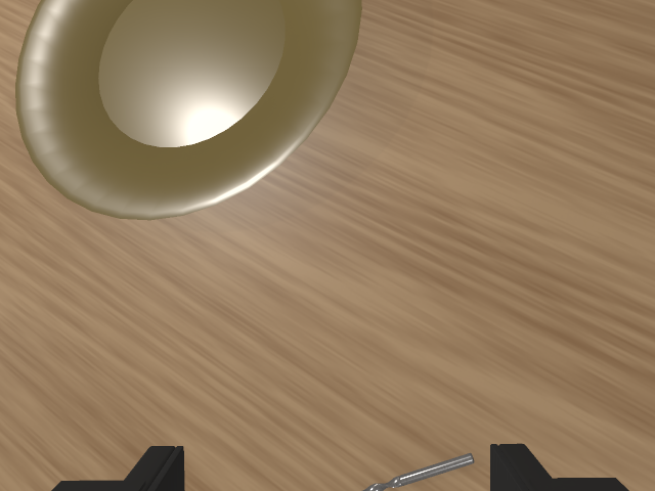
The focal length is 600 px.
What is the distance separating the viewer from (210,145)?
23.4 cm

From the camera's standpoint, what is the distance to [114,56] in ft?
0.867

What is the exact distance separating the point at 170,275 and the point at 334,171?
0.245ft

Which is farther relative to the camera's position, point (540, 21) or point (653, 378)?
point (540, 21)

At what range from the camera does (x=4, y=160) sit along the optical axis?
0.272 metres

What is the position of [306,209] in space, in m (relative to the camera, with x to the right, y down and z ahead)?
(-0.008, -0.013, 0.222)

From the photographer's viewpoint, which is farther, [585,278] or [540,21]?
[540,21]

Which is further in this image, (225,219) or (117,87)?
(117,87)

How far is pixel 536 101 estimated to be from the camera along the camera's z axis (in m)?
0.208

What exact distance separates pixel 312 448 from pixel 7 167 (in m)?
0.187

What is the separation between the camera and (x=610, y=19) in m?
0.208

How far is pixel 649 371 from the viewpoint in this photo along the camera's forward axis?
0.176 metres

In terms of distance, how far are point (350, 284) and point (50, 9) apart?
0.617 feet

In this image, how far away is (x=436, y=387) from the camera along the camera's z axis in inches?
7.57

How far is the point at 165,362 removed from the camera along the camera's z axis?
0.222m

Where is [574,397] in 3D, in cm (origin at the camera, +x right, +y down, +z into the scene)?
(7.4, 4.6, 18.0)

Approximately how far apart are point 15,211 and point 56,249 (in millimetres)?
31
